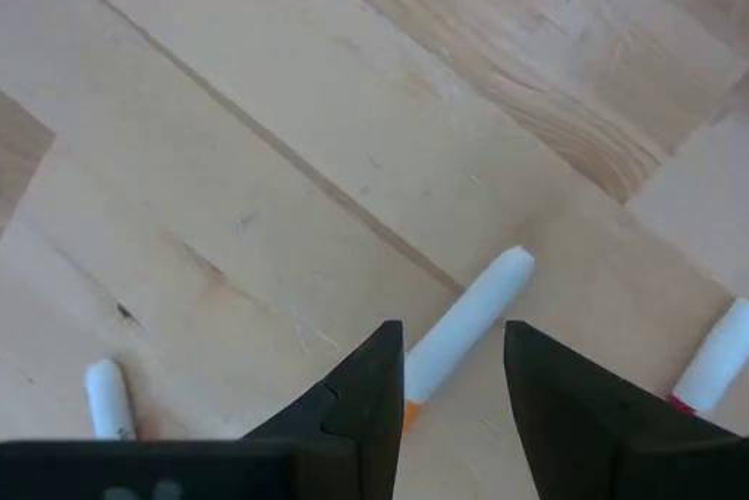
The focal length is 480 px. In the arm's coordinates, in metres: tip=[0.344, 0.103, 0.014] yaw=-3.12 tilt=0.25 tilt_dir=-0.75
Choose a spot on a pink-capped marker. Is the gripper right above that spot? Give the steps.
Pink-capped marker: at (735, 337)
Where the gripper would land: (460, 313)
Error right in the image ≈ 0.070 m
Error up in the image ≈ -0.006 m
Image right, in the arm's axes = (cos(yaw), sin(yaw)) = (cos(-3.12), sin(-3.12)) = (-1.000, -0.022)
Image up, in the arm's axes = (-sin(yaw), cos(yaw)) = (0.022, -1.000)
Move = error right × image right + error up × image up = 0.070 × (-1.000, -0.022) + (-0.006) × (0.022, -1.000) = (-0.070, 0.004) m
New position = tip + move = (0.344, 0.103) + (-0.070, 0.004) = (0.274, 0.107) m
Length of the move = √((-0.070)² + 0.004²) = 0.070 m
Lined up (within 0.02 m)? 0.070 ≥ 0.02, so no
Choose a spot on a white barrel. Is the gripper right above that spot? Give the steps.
White barrel: at (112, 420)
Where the gripper would land: (460, 313)
Error right in the image ≈ -0.112 m
Error up in the image ≈ -0.044 m
Image right, in the arm's axes = (cos(yaw), sin(yaw)) = (cos(-3.12), sin(-3.12)) = (-1.000, -0.022)
Image up, in the arm's axes = (-sin(yaw), cos(yaw)) = (0.022, -1.000)
Move = error right × image right + error up × image up = -0.112 × (-1.000, -0.022) + (-0.044) × (0.022, -1.000) = (0.111, 0.046) m
New position = tip + move = (0.344, 0.103) + (0.111, 0.046) = (0.455, 0.149) m
Length of the move = √(0.111² + 0.046²) = 0.120 m
Lined up (within 0.02 m)? 0.120 ≥ 0.02, so no
